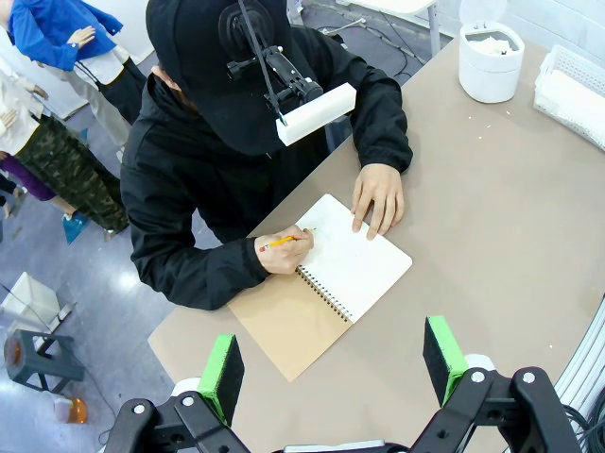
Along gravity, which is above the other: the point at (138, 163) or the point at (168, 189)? The point at (138, 163)
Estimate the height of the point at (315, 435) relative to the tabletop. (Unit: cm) 0.0 cm
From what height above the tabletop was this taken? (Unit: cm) 54.7 cm
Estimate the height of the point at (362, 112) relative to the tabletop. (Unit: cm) 5.8 cm
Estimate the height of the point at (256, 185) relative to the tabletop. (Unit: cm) 1.9 cm
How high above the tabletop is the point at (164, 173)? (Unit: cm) 16.3 cm
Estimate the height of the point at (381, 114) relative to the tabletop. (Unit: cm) 6.1 cm
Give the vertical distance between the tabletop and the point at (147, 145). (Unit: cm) 20.7 cm
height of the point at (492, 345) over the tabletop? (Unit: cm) 0.0 cm
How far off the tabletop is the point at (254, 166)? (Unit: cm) 5.8 cm
